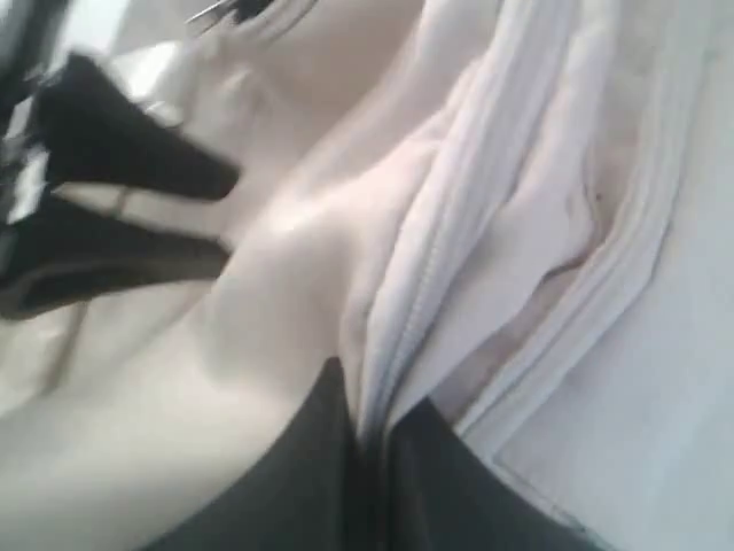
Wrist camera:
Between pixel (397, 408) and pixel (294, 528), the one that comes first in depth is pixel (294, 528).
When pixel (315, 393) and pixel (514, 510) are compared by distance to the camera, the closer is pixel (514, 510).
